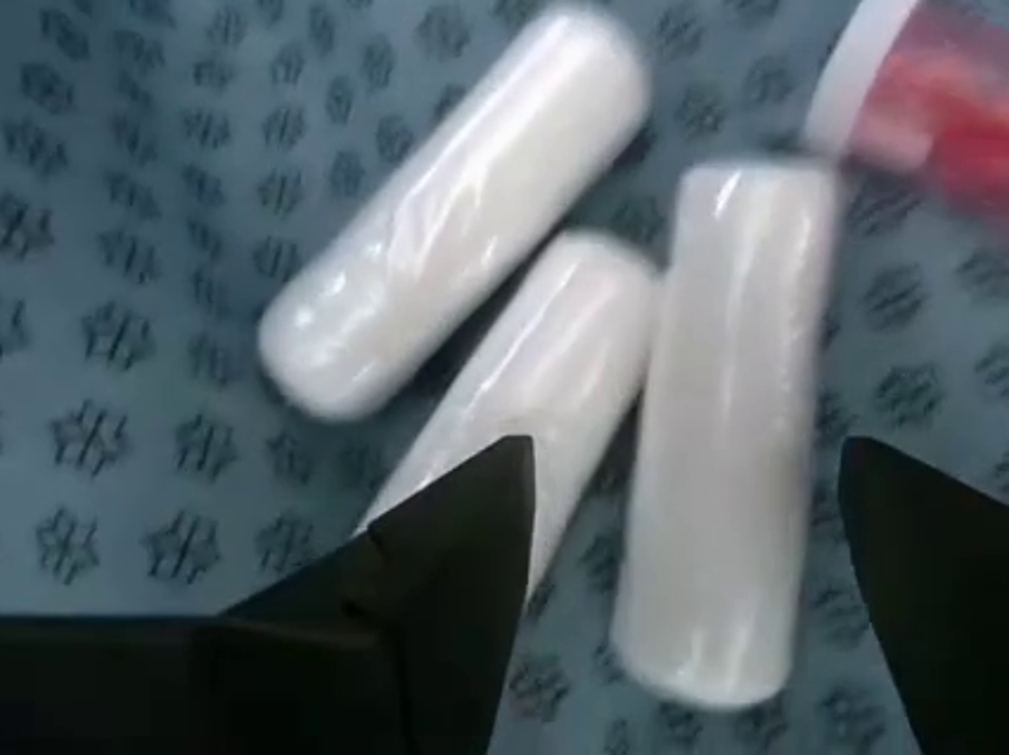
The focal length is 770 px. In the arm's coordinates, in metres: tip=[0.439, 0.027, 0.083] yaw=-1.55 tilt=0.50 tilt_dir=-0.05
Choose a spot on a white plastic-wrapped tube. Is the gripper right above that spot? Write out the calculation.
White plastic-wrapped tube: at (548, 379)
Going straight down, the gripper lands at: (674, 468)
Gap right in the picture: about -0.020 m
Gap up in the picture: about 0.014 m
Picture right, in the arm's axes = (cos(yaw), sin(yaw)) = (cos(-1.55), sin(-1.55)) = (0.021, -1.000)
Picture up, in the arm's axes = (-sin(yaw), cos(yaw)) = (1.000, 0.021)
Move = gap right * picture right + gap up * picture up = -0.020 * (0.021, -1.000) + 0.014 * (1.000, 0.021) = (0.014, 0.020) m
New position = tip + move = (0.439, 0.027) + (0.014, 0.020) = (0.453, 0.047) m
Length of the move = sqrt(0.014^2 + 0.020^2) = 0.024 m
Lined up (within 0.02 m)? 0.024 >= 0.02, so no
